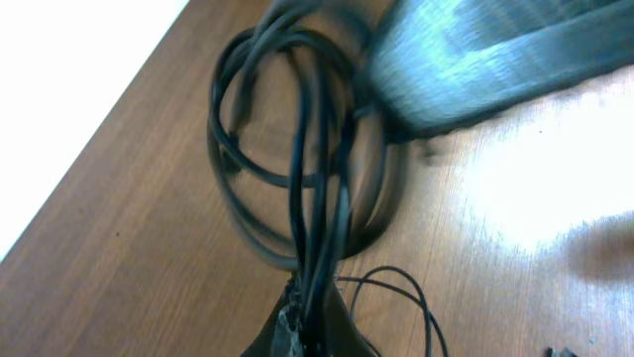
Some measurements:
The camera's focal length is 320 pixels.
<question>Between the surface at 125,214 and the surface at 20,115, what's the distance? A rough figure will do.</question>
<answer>161 mm</answer>
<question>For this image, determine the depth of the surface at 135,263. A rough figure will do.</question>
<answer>378 mm</answer>
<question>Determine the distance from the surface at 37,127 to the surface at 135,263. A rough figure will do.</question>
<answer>209 mm</answer>
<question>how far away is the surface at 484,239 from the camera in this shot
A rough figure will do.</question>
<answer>360 mm</answer>
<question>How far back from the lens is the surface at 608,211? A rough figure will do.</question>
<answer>363 mm</answer>
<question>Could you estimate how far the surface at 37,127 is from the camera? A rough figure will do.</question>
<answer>393 mm</answer>
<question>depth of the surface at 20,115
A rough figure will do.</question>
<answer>372 mm</answer>
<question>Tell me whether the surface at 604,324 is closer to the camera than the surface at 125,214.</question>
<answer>yes</answer>
